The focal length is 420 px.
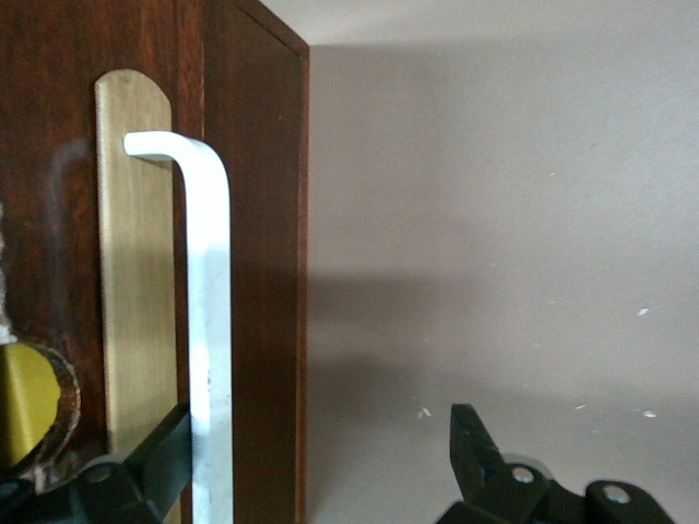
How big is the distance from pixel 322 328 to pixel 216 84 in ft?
0.543

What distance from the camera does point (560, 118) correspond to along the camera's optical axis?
22.7cm

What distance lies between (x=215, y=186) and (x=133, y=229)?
1.31 inches

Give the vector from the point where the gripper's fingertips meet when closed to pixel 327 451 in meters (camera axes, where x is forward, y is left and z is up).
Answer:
(0.131, 0.008, -0.067)

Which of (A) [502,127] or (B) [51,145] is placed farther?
(A) [502,127]

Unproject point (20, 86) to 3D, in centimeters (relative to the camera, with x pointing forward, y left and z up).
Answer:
(11.1, 8.8, 4.8)

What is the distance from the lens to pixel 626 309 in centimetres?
22.1

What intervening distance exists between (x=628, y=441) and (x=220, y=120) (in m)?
0.263

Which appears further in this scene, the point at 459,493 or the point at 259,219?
the point at 459,493

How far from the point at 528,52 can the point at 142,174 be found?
20.8 centimetres

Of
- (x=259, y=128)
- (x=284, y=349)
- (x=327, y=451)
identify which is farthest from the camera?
(x=327, y=451)

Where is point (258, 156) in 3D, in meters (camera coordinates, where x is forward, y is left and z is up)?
(0.222, 0.050, 0.058)

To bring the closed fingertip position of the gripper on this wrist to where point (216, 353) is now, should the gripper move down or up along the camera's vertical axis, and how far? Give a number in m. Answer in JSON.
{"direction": "up", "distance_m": 0.035}

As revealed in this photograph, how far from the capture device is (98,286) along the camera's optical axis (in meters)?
0.131

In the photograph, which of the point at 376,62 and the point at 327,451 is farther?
the point at 327,451

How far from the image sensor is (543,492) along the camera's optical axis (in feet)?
0.324

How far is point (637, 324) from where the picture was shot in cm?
22.0

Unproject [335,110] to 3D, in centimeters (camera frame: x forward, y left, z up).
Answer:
(27.5, 1.1, 10.1)

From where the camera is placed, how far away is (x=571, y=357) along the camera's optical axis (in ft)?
0.763

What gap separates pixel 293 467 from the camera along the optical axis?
280 millimetres

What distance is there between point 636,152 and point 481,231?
0.086 metres

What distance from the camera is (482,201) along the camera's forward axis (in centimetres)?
24.5

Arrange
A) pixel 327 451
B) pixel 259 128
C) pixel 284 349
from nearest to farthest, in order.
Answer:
pixel 259 128, pixel 284 349, pixel 327 451

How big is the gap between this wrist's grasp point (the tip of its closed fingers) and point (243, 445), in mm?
74

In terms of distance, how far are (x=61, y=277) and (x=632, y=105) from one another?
260 millimetres

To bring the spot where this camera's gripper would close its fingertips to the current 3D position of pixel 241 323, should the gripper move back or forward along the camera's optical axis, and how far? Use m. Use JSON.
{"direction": "forward", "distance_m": 0.047}

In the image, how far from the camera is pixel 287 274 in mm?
262
